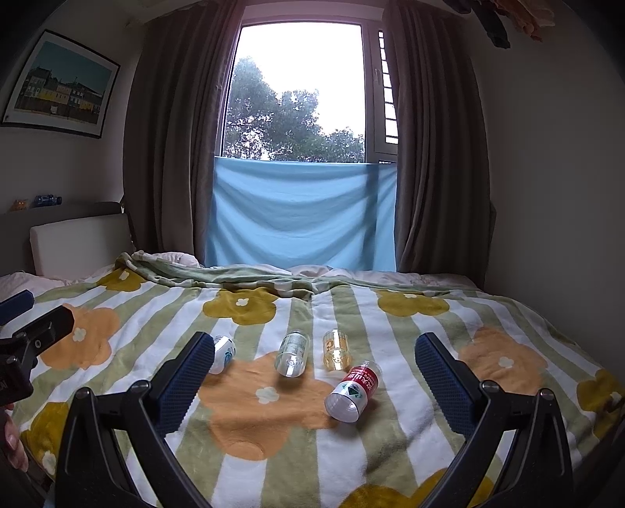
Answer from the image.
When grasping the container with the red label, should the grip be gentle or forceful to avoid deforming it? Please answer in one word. Gentle
Can you tell me whether the point at <293, 349> or the big orange flower at <254, 394> is closer to the camera? Pretty sure it's the big orange flower.
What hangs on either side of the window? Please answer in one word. Curtains
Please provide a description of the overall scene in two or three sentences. The photo shows a bedroom in which several small containers lie on a bed with a striped, floral cover. Behind the bed is a window with dark curtains at its sides and a light blue cloth across its lower part, and trees are visible outside. Black gripper fingers extend into the foreground, and a framed picture hangs on the left wall.
